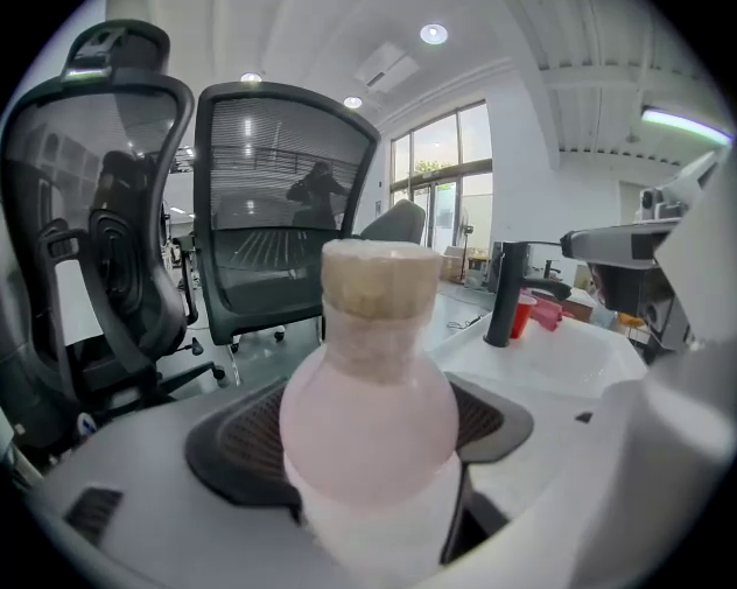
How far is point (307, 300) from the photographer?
0.51m

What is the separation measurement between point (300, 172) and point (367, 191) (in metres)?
6.46

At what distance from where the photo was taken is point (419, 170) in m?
4.39

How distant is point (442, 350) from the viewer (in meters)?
0.25

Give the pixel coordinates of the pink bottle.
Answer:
(369, 406)

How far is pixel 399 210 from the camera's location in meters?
0.66

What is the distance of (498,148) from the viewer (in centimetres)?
241.4

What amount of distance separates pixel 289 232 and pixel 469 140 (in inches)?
199.24

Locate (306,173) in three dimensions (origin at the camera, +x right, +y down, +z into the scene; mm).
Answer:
(-162, -316, 385)

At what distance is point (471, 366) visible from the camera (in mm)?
220

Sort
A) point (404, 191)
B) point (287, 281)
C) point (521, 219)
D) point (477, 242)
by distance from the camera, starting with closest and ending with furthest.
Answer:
point (287, 281) < point (521, 219) < point (477, 242) < point (404, 191)

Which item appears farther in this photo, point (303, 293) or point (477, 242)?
point (477, 242)

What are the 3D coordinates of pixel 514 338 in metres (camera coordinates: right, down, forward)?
(0.286, 0.088, 0.280)

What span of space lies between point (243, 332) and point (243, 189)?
1.198 ft

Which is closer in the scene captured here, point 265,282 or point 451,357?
point 451,357

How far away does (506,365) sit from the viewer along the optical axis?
214 millimetres

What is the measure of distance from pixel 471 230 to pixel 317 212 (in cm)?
337.1

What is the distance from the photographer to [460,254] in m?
3.42
